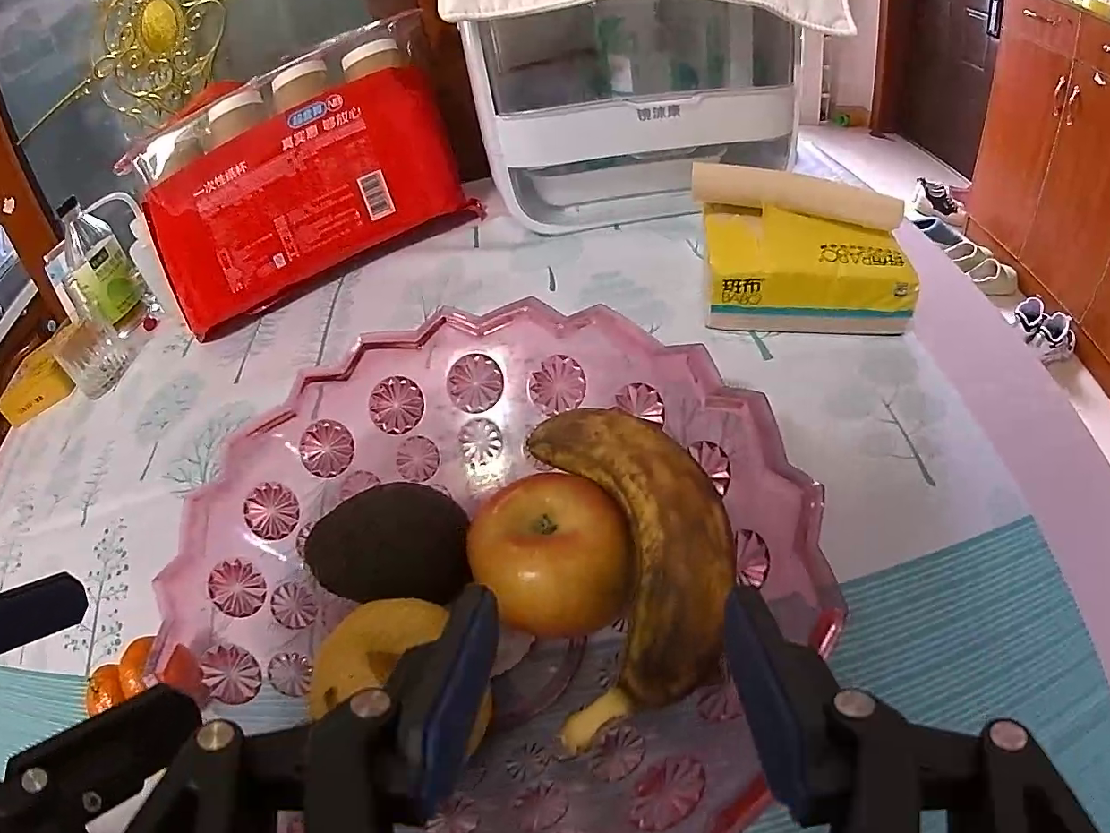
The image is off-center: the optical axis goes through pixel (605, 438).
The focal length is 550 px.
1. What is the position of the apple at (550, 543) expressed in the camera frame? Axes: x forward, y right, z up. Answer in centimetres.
(18.9, -2.1, -3.1)
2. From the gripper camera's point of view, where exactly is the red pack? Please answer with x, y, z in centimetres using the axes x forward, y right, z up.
(38.0, -22.3, 24.0)
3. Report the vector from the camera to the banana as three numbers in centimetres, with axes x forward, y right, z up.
(18.4, 2.2, -1.9)
